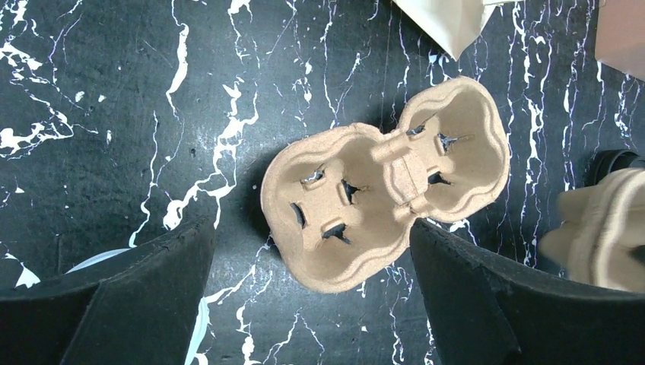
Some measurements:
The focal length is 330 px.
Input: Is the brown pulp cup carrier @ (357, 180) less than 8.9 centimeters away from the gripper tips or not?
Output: No.
